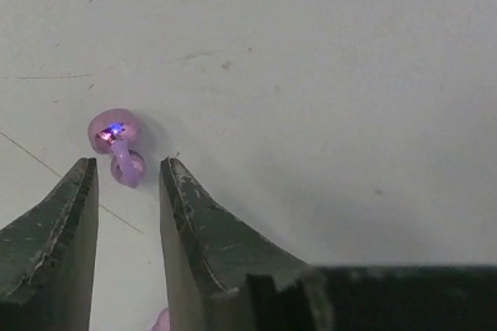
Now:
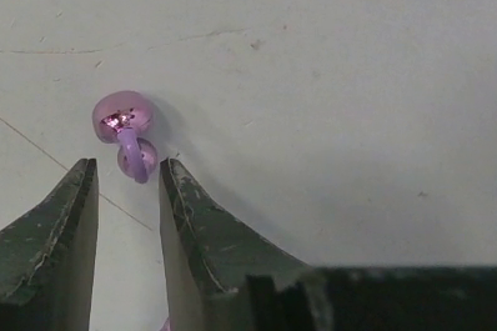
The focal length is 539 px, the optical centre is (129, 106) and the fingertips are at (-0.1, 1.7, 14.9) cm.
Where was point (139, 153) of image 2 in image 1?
[130, 162]
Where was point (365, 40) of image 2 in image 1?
[320, 59]
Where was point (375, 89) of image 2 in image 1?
[332, 101]
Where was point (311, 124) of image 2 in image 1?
[278, 133]
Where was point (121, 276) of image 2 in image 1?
[115, 277]
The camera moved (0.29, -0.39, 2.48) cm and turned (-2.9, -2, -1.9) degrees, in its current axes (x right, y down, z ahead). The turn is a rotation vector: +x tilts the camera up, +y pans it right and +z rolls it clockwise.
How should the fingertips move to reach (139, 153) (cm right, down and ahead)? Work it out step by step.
Same point in image 1: (130, 162)
Lens distortion: small
Without the rotation = (130, 162) rotated by (2.9, 2, 1.9) degrees = (147, 135)
Shift in y = 135 - 153 = -18 px
Pixels from centre = 135 - 106 = 29 px
Depth = (focal length * move down - pixels from centre * move ahead) / shift = (539 * (-0.39) - 29 * 2.48) / (-18) = (-210.21 - 71.92) / (-18) = -282.13 / (-18) = 15.7 cm
Right of the camera = (x - centre x) * depth / focal length = (139 - 129) * 15.7 / 539 = 0.3 cm
Down from the camera = (y - centre y) * depth / focal length = (153 - 106) * 15.7 / 539 = 1.4 cm
Offset = (right, down, depth) - fingertips = (0.3, 1.4, 15.7) - (-0.1, 1.7, 14.9) = (0.4, -0.3, 0.8) cm
Between the fingers? maybe
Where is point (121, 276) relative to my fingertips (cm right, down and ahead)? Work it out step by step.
Same point in image 1: (115, 277)
Lens distortion: small
Without the rotation = (115, 277) rotated by (2.9, 2, 1.9) degrees = (129, 247)
Shift in y = 247 - 276 = -29 px
Pixels from centre = 247 - 106 = 141 px
Depth = (focal length * move down - pixels from centre * move ahead) / shift = (539 * (-0.39) - 141 * 2.48) / (-29) = (-210.21 - 349.68) / (-29) = -559.89 / (-29) = 19.3 cm
Right of the camera = (x - centre x) * depth / focal length = (121 - 129) * 19.3 / 539 = -0.3 cm
Down from the camera = (y - centre y) * depth / focal length = (276 - 106) * 19.3 / 539 = 6.1 cm
Offset = (right, down, depth) - fingertips = (-0.3, 6.1, 19.3) - (-0.1, 1.7, 14.9) = (-0.2, 4.4, 4.4) cm
Between the fingers? no
